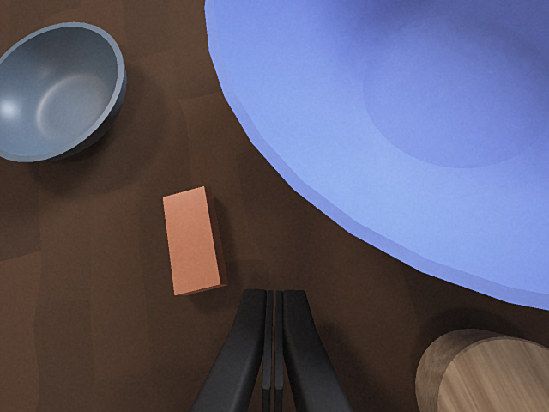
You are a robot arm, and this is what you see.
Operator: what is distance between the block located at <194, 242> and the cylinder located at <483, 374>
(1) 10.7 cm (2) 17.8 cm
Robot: 1
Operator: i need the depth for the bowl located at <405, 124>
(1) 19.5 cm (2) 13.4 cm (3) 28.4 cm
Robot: 2
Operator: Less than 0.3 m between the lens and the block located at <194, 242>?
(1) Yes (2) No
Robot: 1
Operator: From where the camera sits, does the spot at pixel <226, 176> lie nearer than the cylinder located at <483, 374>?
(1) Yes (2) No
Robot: 2
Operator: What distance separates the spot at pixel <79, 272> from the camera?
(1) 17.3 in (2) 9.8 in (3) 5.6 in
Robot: 3
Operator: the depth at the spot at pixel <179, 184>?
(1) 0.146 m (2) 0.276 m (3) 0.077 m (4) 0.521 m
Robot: 1
